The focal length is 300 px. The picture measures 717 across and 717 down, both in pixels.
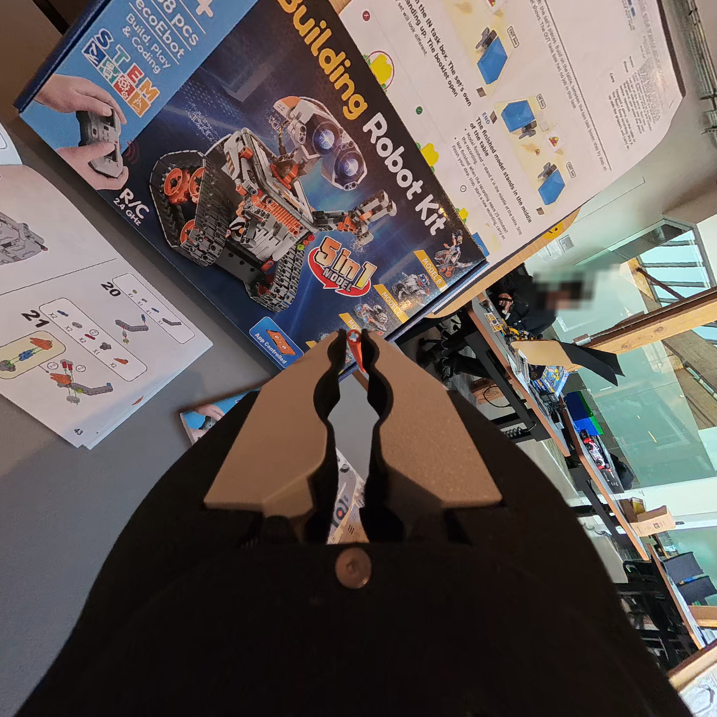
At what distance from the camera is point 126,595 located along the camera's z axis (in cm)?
5.0

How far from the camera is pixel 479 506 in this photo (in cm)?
6.4

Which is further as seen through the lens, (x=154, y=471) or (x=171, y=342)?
(x=171, y=342)

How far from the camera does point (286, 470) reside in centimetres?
7.1

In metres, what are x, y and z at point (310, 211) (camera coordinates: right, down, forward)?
(-0.041, -0.124, 0.254)

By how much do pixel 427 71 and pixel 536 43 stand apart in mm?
101

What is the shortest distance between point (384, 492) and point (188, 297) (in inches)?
11.30

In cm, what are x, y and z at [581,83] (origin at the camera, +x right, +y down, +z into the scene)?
(21.5, -26.5, 29.0)

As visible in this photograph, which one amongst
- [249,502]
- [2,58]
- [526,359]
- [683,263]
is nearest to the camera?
[249,502]

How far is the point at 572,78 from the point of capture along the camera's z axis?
0.29m

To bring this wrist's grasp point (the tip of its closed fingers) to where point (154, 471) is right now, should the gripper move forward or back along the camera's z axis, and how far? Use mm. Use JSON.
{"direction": "forward", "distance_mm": 55}

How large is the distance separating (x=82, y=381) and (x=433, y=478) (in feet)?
0.78

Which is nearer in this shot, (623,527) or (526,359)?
(526,359)

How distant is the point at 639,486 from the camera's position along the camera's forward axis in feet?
15.74

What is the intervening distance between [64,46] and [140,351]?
0.21 m

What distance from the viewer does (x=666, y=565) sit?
10.361 feet

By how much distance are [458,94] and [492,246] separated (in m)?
0.15

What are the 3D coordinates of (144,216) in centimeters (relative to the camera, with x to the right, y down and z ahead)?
(-17.6, -11.6, 24.7)

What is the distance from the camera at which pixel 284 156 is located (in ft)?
0.78

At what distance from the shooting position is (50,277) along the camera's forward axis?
0.21 meters

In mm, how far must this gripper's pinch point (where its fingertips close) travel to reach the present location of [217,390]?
175

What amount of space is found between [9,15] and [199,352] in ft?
1.14

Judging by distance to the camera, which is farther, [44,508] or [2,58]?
[2,58]

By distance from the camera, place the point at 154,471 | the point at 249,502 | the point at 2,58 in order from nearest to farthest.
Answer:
the point at 249,502, the point at 154,471, the point at 2,58

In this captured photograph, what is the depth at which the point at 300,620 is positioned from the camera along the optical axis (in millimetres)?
44

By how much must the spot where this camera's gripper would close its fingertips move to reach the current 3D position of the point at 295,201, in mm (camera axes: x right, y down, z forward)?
(-51, -118, 97)

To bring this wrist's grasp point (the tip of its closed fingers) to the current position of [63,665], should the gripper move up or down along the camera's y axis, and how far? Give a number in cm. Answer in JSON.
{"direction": "down", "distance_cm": 5.8}
